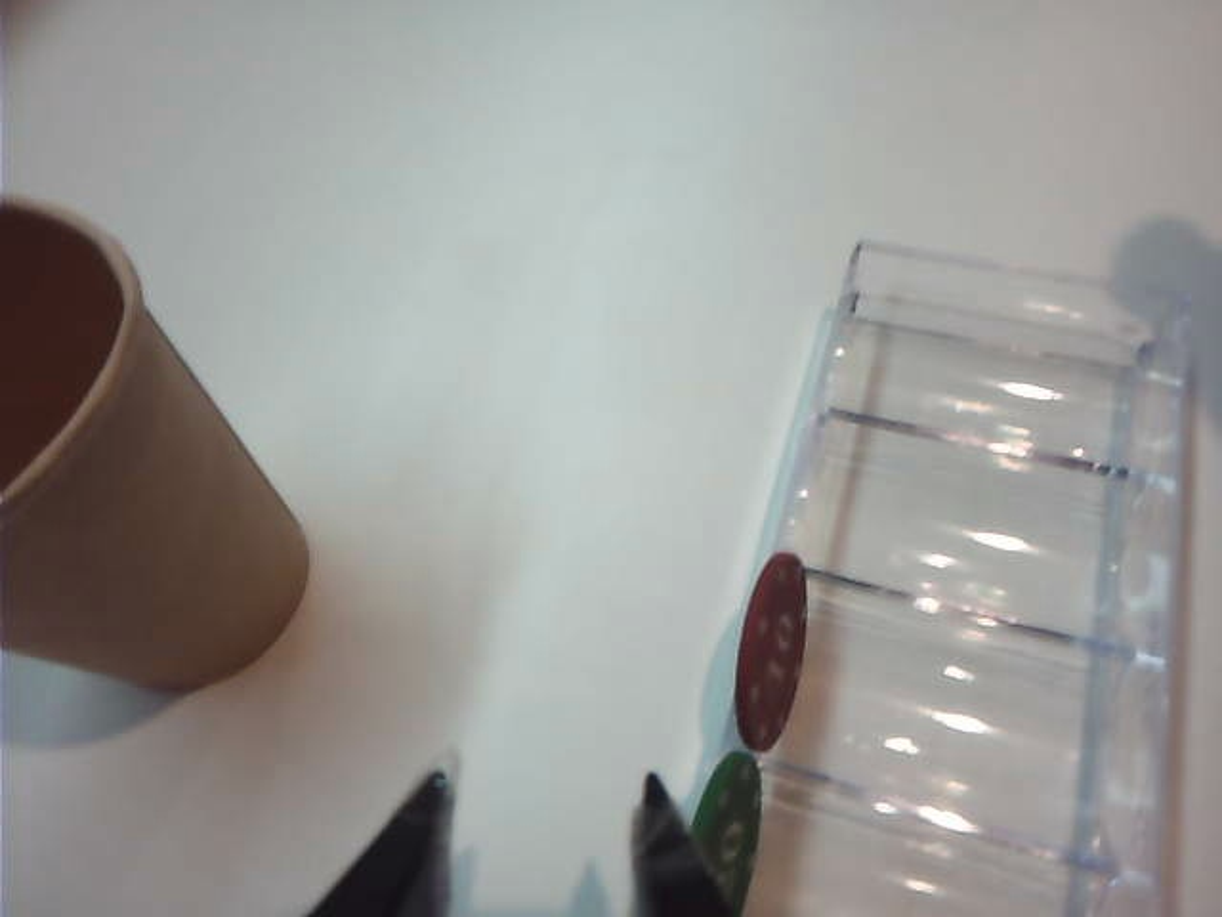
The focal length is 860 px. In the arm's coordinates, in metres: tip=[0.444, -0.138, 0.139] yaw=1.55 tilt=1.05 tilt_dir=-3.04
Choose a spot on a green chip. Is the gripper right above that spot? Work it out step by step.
Green chip: at (726, 822)
Spot straight below the gripper: (676, 885)
Gap right in the image ≈ 0.013 m
Gap up in the image ≈ 0.007 m
Image right, in the arm's axes = (cos(yaw), sin(yaw)) = (cos(1.55), sin(1.55)) = (0.021, 1.000)
Image up, in the arm's axes = (-sin(yaw), cos(yaw)) = (-1.000, 0.021)
Move = gap right × image right + gap up × image up = 0.013 × (0.021, 1.000) + 0.007 × (-1.000, 0.021) = (-0.007, 0.013) m
Goal = tip + move = (0.444, -0.138) + (-0.007, 0.013) = (0.437, -0.125) m
Distance to move = √((-0.007)² + 0.013²) = 0.015 m
Lined up (within 0.02 m)? 0.015 < 0.02, so yes
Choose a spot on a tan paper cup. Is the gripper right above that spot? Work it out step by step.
Tan paper cup: at (134, 516)
Spot straight below the gripper: (676, 885)
Gap right in the image ≈ -0.075 m
Gap up in the image ≈ 0.047 m
Image right, in the arm's axes = (cos(yaw), sin(yaw)) = (cos(1.55), sin(1.55)) = (0.021, 1.000)
Image up, in the arm's axes = (-sin(yaw), cos(yaw)) = (-1.000, 0.021)
Move = gap right × image right + gap up × image up = -0.075 × (0.021, 1.000) + 0.047 × (-1.000, 0.021) = (-0.049, -0.074) m
Goal = tip + move = (0.444, -0.138) + (-0.049, -0.074) = (0.395, -0.212) m
Distance to move = √((-0.049)² + (-0.074)²) = 0.089 m
Lined up (within 0.02 m)? 0.089 ≥ 0.02, so no
